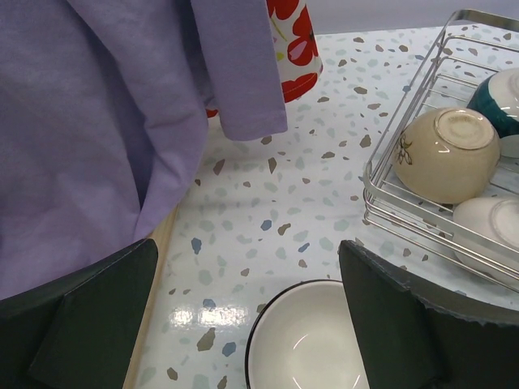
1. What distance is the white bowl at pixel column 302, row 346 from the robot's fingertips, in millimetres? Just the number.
160
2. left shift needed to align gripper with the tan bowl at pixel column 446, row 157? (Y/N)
N
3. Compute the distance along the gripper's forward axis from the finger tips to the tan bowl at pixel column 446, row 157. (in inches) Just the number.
6.6
